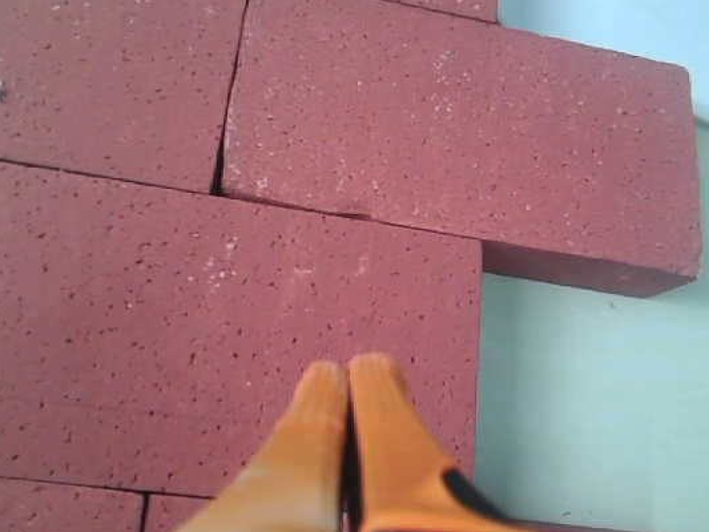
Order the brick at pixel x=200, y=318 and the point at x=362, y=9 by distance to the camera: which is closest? brick at pixel x=200, y=318
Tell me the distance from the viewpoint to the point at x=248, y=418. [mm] 264
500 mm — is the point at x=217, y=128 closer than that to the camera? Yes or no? yes
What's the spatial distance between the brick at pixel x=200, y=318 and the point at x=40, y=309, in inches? 2.4
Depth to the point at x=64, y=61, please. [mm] 288
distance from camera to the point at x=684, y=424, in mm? 353
